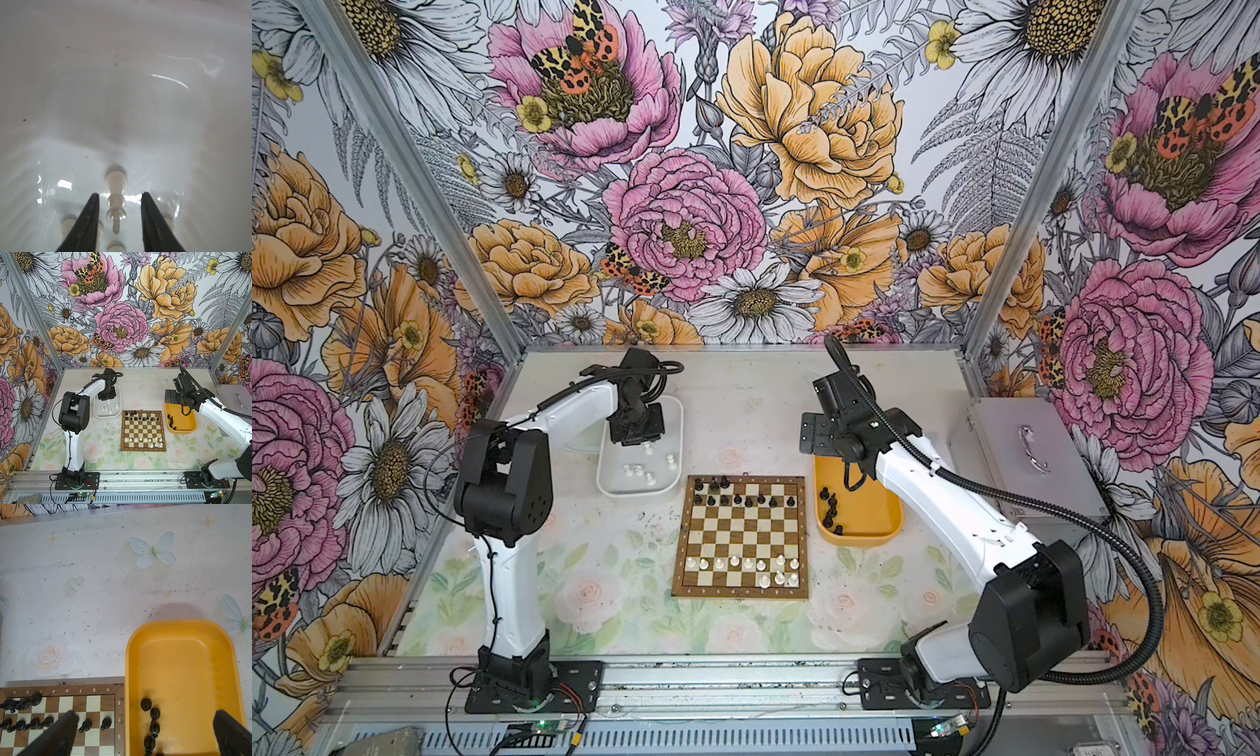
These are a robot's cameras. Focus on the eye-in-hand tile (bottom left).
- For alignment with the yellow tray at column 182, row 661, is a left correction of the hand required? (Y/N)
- N
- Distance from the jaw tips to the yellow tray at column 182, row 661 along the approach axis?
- 15.8 cm
